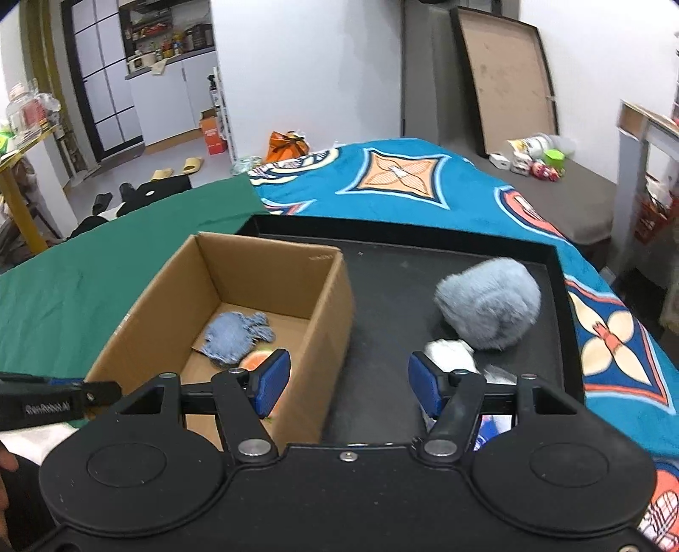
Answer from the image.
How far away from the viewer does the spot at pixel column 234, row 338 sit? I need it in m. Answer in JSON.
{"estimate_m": 0.259}
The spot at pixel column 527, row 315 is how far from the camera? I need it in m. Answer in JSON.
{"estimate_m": 0.225}
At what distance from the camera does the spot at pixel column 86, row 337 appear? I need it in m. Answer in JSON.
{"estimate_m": 0.304}
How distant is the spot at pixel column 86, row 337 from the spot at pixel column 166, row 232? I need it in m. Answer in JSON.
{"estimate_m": 0.217}
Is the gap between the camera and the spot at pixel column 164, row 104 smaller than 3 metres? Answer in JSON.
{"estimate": true}
